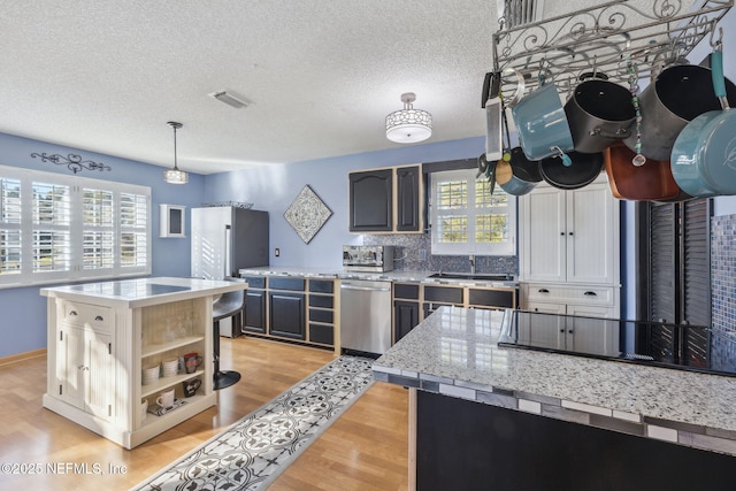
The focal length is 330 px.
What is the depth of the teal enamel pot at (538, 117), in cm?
101.2
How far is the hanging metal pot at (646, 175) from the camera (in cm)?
110.4
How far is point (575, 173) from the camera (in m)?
1.184
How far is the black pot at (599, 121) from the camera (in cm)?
100.9
